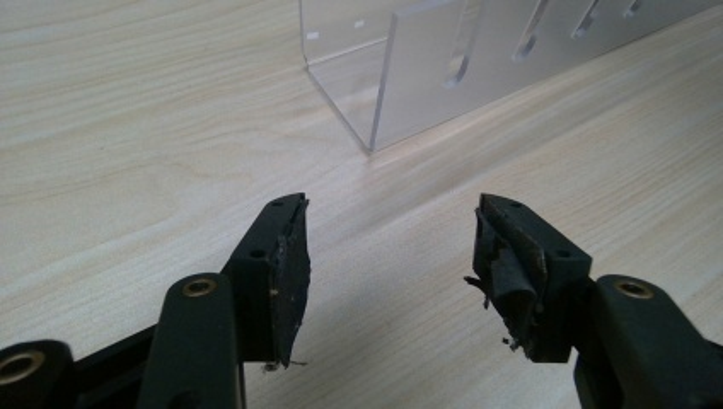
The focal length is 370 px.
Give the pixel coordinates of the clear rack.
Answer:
[427, 77]

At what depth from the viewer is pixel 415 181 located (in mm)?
174

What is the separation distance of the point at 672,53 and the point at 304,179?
0.819ft

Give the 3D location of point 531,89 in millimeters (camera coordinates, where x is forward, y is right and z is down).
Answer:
(212, 98, -67)

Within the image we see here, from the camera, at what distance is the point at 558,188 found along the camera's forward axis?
17.9cm

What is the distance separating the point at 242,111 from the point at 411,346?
136 millimetres

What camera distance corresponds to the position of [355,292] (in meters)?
0.147

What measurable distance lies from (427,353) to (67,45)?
0.242 metres

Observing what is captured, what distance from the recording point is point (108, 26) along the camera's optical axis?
0.688ft

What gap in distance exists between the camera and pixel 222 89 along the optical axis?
192 mm

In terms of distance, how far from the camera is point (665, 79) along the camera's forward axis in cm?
22.3

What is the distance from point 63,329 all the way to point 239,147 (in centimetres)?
9.8

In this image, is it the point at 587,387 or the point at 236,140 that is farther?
the point at 236,140

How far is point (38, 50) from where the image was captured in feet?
0.645

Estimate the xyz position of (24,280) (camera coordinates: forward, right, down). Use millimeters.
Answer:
(138, -126, 28)

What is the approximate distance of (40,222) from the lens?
0.489 ft

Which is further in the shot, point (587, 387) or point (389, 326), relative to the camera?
point (389, 326)
